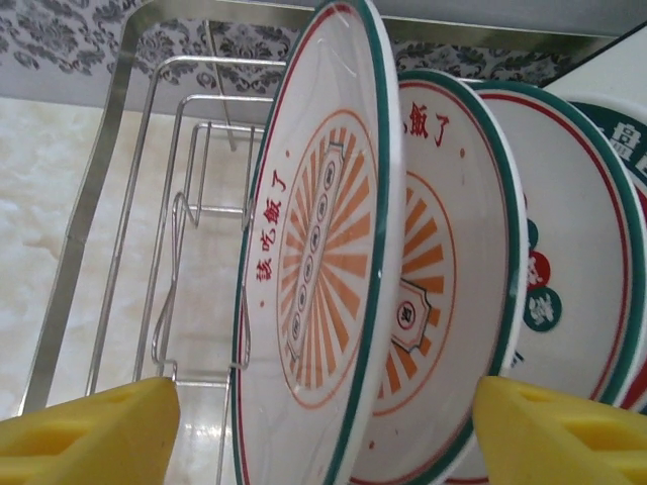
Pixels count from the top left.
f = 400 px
If the image is split into two equal columns numbered 0 and 1 from the right, which holds the dish rack @ [178, 211], column 1 or column 0?
[1] column 1 [2] column 0
1
Which side edge of the frame is the round plate @ [457, 318] farthest from: right or left?
[1] left [2] right
1
